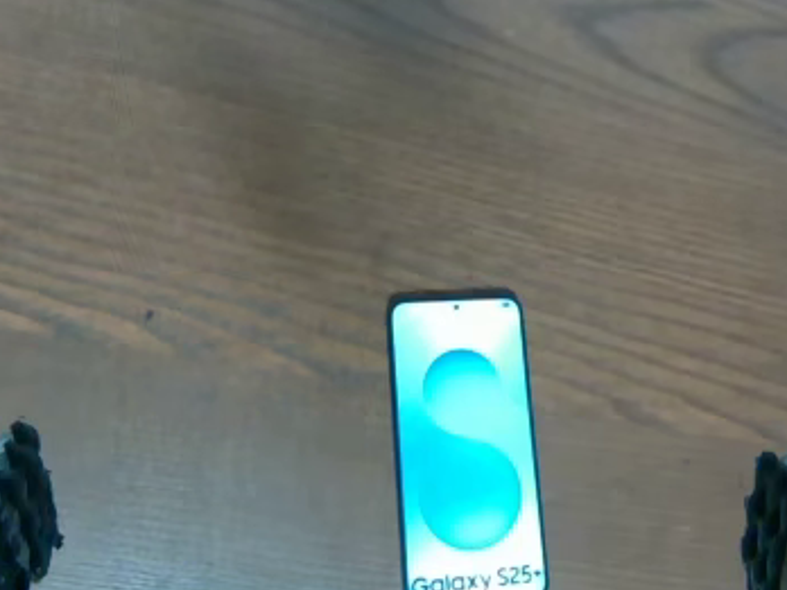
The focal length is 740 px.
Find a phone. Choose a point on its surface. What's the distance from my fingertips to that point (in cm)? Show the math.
Where the fingertips would meet: pixel (399, 504), depth ≈ 9.5 cm
Phone: pixel (469, 478), depth ≈ 38.1 cm
Forward = object depth − fingertip depth = 38.1 − 9.5 = 28.6 cm
Right of the fingertips ≈ 3.3 cm
Down from the fingertips ≈ 8.7 cm
Distance = √(forward² + right² + down²) = √(28.6² + 3.3² + 8.7²) = 30.1 cm
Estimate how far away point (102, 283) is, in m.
0.373
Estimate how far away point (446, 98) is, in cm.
43.9
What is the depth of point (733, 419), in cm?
42.9
